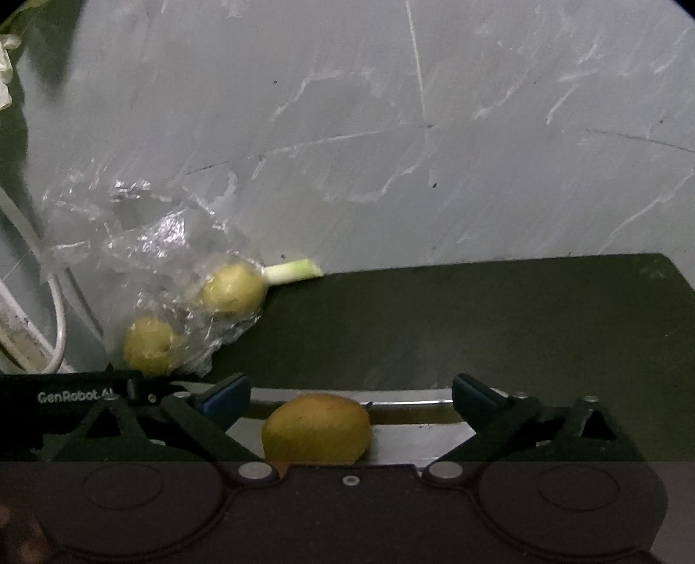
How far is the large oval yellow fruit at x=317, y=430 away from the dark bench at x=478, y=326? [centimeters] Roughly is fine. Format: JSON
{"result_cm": 16}

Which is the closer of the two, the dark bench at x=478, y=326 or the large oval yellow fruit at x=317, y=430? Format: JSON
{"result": "large oval yellow fruit"}

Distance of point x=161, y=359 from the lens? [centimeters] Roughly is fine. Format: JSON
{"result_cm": 25}

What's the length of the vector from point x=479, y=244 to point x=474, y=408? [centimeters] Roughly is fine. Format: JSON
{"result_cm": 24}

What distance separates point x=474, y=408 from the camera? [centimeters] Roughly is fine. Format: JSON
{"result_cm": 11}

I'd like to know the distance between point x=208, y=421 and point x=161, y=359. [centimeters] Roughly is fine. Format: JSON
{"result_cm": 22}

